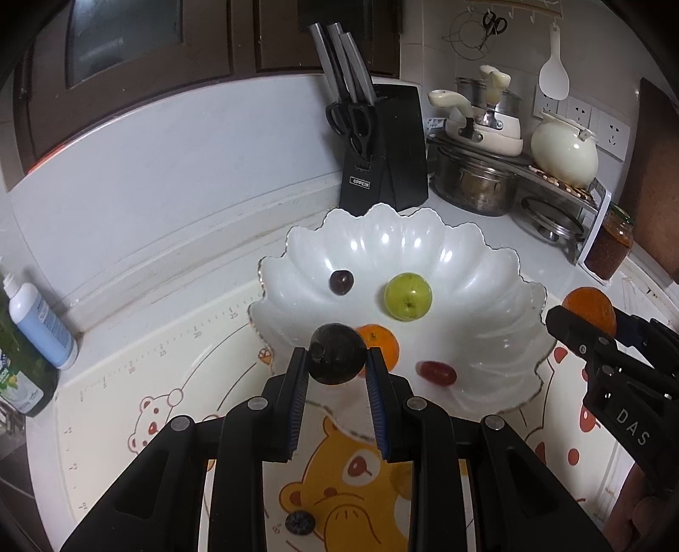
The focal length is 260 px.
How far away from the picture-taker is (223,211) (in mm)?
354

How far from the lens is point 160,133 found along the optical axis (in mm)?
229

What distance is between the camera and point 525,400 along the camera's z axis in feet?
0.43

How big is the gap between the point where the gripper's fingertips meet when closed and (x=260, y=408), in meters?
0.06

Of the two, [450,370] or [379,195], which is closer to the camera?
[450,370]

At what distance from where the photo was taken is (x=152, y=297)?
12.12 inches

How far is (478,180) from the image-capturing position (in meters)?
0.42

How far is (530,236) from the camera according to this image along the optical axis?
42.1cm

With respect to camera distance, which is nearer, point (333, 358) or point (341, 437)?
point (333, 358)

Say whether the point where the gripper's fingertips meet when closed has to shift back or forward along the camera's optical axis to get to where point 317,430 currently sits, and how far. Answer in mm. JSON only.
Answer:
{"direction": "forward", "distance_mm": 63}

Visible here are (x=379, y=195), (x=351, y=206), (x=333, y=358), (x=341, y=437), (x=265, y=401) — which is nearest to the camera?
(x=265, y=401)

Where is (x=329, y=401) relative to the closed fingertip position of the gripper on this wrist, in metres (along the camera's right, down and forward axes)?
(-0.004, 0.041, 0.033)

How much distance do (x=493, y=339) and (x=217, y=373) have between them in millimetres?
284

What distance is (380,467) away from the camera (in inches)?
6.66

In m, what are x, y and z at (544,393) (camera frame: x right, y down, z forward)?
(0.221, 0.112, 0.195)

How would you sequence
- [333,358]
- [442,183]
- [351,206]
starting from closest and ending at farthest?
[333,358] < [351,206] < [442,183]

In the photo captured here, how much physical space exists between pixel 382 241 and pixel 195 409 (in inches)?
11.16

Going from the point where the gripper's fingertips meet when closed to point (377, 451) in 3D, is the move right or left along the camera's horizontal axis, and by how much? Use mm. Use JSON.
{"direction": "right", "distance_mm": 33}

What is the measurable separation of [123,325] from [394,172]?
0.46 meters

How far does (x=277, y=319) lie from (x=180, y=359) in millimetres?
128

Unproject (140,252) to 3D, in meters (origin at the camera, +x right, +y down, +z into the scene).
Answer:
(-0.278, -0.052, 0.290)

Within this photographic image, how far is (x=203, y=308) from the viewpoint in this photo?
0.963 feet

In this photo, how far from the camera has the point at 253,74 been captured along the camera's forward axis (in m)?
0.30

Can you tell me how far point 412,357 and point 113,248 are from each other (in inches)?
15.73

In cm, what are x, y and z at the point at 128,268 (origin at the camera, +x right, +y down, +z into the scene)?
(-29.8, -2.9, 28.6)

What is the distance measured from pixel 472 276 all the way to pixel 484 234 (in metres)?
0.18

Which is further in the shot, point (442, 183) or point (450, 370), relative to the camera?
point (442, 183)
